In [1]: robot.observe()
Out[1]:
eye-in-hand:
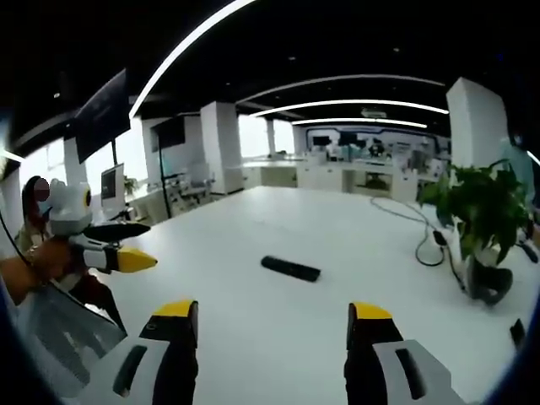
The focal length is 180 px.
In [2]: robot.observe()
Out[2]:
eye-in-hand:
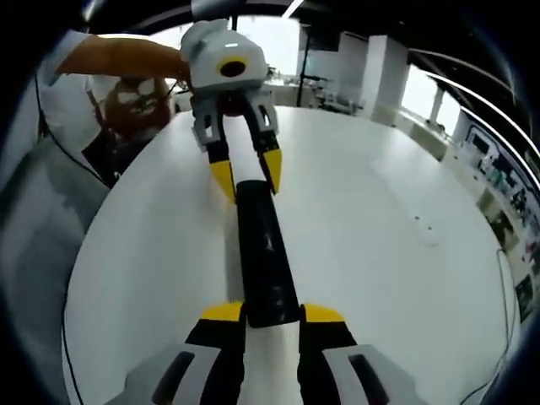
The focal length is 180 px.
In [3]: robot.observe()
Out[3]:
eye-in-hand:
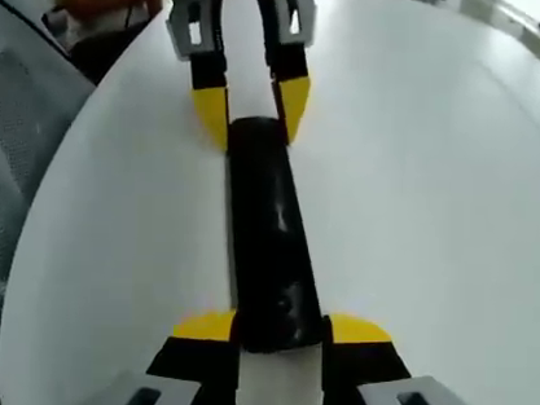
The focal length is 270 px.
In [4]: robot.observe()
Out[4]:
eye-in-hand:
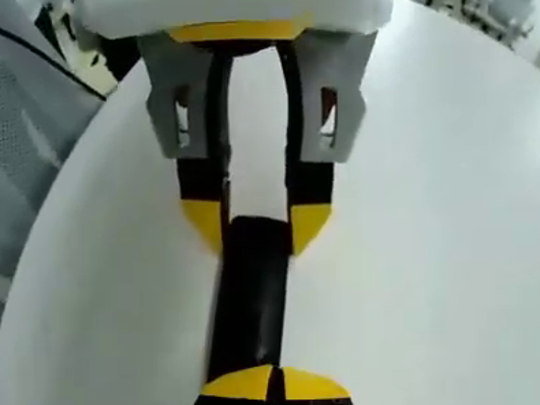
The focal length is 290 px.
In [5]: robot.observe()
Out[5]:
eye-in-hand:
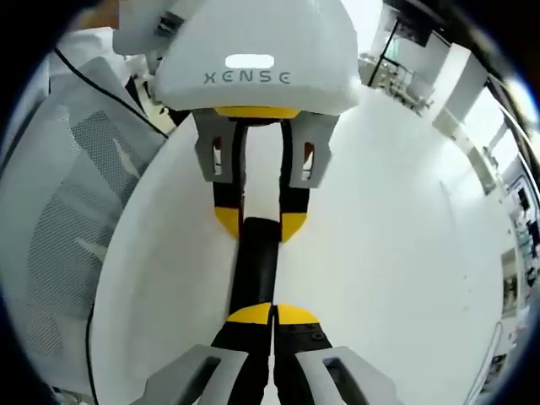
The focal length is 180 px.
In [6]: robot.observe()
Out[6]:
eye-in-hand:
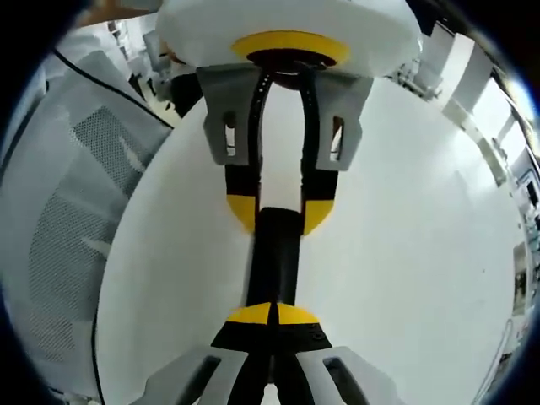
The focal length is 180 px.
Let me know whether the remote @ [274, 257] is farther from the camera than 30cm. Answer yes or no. No.
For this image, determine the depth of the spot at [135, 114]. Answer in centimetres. 17cm.
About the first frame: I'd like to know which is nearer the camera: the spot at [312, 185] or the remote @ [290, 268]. The remote @ [290, 268].
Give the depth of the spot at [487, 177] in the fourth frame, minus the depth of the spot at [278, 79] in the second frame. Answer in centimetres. -212cm.
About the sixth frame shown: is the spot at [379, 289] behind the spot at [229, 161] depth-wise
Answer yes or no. Yes.
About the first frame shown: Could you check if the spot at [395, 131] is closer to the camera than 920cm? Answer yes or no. Yes.
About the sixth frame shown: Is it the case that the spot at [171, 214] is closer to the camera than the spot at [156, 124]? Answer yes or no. Yes.
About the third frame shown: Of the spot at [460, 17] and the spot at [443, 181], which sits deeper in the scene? The spot at [460, 17].
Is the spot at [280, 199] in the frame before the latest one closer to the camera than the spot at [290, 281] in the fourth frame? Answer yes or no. Yes.
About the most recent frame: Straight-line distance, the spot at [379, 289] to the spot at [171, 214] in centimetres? 22cm.
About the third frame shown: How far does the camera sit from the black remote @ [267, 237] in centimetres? 14cm.
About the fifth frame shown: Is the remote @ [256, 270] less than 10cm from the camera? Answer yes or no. No.
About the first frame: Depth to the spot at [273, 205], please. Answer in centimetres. 88cm.
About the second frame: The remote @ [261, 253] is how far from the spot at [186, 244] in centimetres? 11cm.
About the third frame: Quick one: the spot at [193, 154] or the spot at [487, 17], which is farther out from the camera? The spot at [487, 17].
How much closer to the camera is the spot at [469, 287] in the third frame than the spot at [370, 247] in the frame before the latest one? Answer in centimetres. 6cm.
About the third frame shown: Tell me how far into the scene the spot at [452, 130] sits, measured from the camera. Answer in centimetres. 21cm.
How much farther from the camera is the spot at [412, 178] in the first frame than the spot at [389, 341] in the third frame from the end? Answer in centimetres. 173cm.
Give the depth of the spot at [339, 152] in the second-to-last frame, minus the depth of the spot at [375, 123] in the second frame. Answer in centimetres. -47cm.
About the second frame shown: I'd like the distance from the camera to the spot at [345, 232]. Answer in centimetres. 22cm.
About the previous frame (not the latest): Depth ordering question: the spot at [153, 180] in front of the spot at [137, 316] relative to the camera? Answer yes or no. No.
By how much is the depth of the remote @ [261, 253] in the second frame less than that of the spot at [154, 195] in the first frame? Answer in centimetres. 172cm.
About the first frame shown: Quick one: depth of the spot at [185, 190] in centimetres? 306cm.
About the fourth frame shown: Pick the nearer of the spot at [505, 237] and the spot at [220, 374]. The spot at [220, 374].
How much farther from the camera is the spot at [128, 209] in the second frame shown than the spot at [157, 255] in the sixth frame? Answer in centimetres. 7cm.
